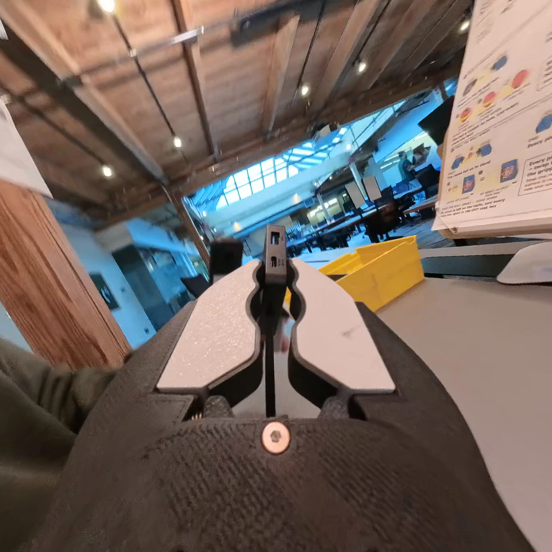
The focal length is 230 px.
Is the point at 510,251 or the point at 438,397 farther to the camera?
the point at 510,251

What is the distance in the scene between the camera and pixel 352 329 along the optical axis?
8.2cm

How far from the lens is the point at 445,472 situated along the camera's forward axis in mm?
46

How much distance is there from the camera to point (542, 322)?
0.270 m

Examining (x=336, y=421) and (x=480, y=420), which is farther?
(x=480, y=420)

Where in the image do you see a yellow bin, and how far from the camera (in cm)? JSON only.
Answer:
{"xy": [385, 277], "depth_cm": 49.0}

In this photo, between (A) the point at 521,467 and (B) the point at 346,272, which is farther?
(B) the point at 346,272

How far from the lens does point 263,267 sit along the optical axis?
0.125 m

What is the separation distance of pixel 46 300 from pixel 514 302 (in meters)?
1.130

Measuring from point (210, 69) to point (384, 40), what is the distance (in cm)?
344.7

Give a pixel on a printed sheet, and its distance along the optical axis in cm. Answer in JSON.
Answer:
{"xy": [501, 119], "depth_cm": 34.1}

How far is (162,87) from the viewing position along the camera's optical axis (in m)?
3.096

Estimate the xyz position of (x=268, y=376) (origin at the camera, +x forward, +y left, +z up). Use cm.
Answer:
(13.5, 0.4, -5.9)

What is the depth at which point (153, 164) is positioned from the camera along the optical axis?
413.7cm

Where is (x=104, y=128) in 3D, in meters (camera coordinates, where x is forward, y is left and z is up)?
(3.238, 2.398, 2.068)

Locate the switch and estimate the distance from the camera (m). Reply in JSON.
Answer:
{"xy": [274, 251], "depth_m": 0.134}

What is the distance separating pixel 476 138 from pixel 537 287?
251 mm

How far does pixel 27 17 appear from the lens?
167.8 centimetres

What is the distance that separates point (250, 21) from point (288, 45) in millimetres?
906

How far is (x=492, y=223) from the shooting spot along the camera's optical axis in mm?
336
